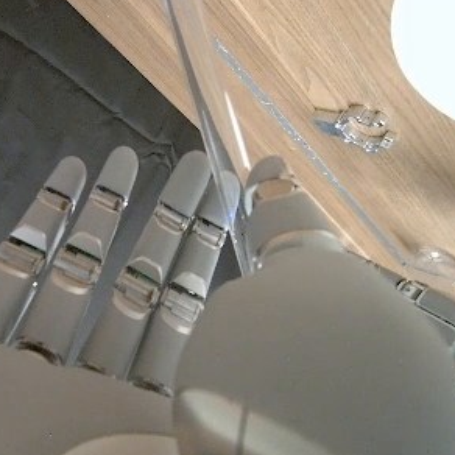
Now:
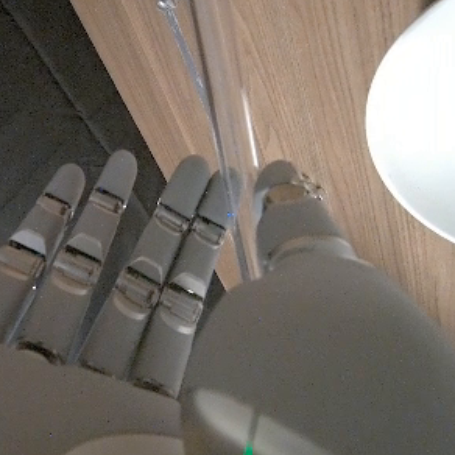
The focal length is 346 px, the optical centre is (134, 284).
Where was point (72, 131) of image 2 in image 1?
[114, 134]
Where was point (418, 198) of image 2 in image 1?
out of view
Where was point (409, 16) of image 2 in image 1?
out of view
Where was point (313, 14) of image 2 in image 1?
out of view
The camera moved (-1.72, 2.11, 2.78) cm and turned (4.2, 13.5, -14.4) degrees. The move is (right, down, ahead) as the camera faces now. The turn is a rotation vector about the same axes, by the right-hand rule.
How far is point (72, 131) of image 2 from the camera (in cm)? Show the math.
Same point in image 1: (114, 134)
Lens distortion: small, but non-square pixels can throw off triangulation
Depth ≈ 63.7 cm
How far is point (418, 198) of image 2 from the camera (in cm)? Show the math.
Same point in image 1: out of view, so can't triangulate
Depth ≈ 21.9 cm
